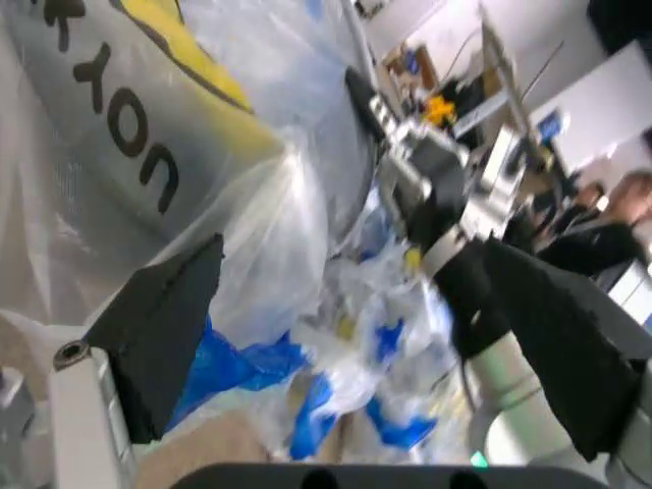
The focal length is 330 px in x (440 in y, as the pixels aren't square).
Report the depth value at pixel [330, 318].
0.747 meters
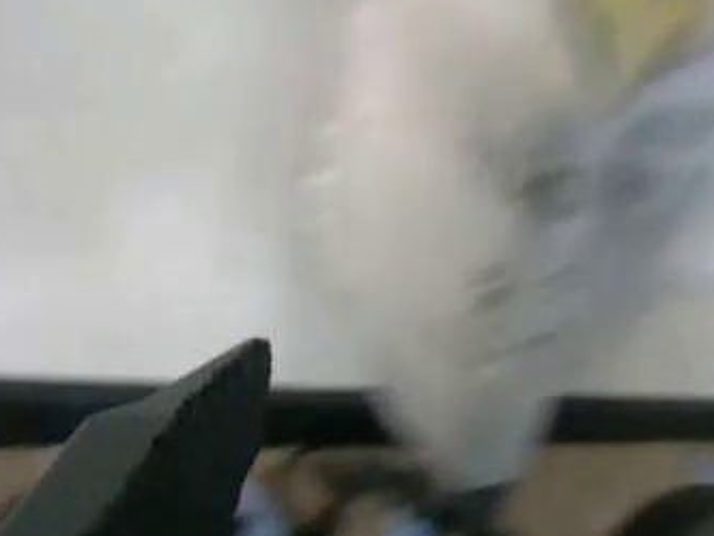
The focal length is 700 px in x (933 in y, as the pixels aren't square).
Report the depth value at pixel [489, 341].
0.287 meters
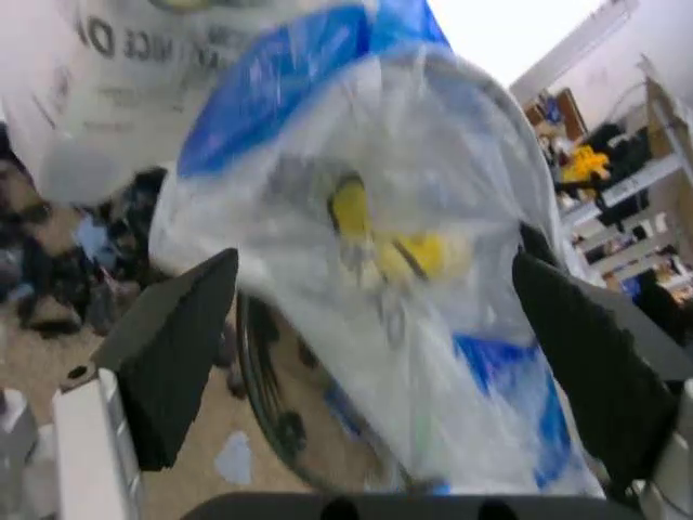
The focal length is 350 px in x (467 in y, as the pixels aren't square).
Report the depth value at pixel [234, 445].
0.523 meters
